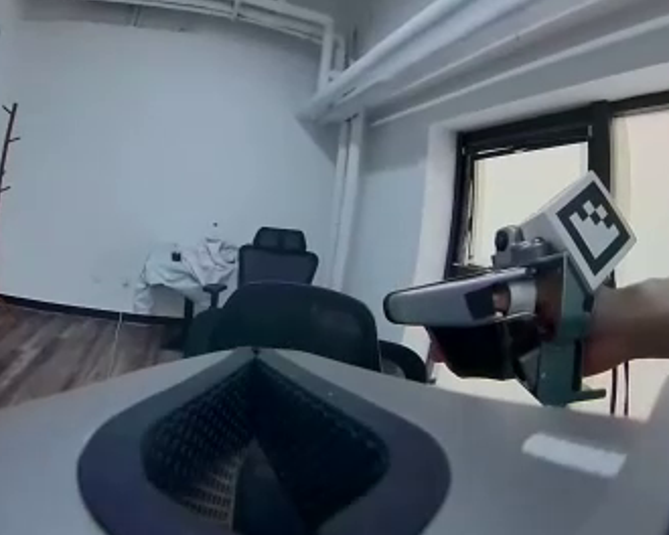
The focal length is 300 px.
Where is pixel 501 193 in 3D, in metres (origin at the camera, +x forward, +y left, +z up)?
(1.835, -1.042, 0.411)

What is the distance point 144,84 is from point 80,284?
1835mm

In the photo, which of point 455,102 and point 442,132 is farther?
point 442,132

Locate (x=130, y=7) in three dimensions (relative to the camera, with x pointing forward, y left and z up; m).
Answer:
(1.647, 1.677, 2.263)

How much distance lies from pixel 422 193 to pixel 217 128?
1.691m

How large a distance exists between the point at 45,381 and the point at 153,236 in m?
1.360

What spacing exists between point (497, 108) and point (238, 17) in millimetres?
2018

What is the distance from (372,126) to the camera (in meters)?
2.447

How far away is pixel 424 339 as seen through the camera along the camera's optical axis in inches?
84.70

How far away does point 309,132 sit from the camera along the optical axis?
2606 mm

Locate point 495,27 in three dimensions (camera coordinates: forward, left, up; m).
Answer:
(1.022, -0.739, 0.933)

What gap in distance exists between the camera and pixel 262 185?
2499 mm

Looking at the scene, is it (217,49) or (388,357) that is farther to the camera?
(217,49)

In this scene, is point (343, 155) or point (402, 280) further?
point (343, 155)

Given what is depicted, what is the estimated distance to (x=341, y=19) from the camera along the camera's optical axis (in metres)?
2.263

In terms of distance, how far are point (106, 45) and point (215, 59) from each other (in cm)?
100.4

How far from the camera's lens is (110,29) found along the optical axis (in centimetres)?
162.3

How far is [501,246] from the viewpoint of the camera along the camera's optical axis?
0.895 feet

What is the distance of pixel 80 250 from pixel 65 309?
558mm

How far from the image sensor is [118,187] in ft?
6.509

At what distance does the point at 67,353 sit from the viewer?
5.156ft
